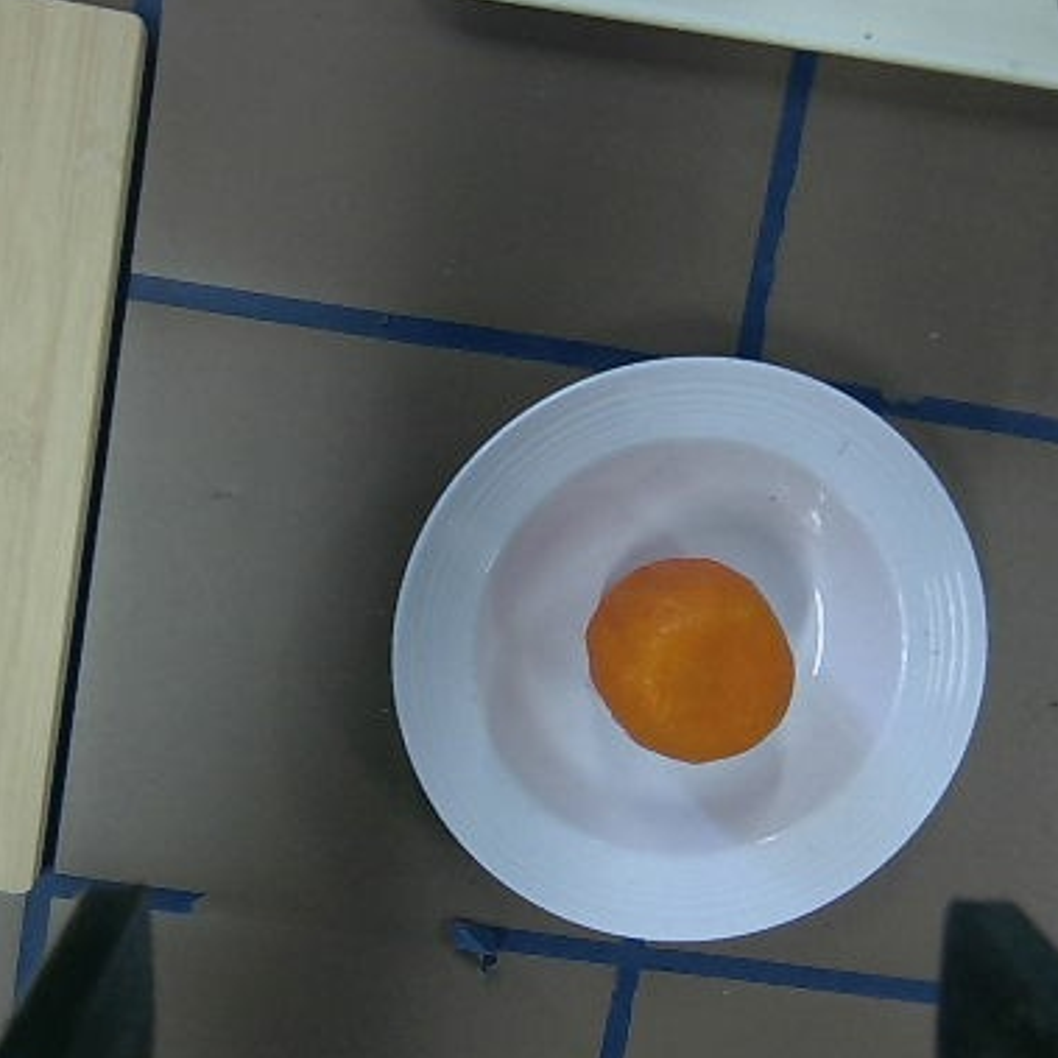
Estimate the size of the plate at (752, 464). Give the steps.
Real span ~ 22.2 cm
Edge pixels: (395, 649), (984, 649)
Span in the image = 984 - 395 = 589 px
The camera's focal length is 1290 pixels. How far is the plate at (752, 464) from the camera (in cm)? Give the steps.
Distance from the camera = focal length * real span / span in the image = 1290 * 22.2 / 589 = 48.6 cm
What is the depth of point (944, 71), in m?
0.486
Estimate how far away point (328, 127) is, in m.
0.477
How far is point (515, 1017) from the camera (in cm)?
53.6
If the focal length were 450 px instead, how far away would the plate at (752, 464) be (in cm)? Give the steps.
Distance from the camera = focal length * real span / span in the image = 450 * 22.2 / 589 = 17.0 cm
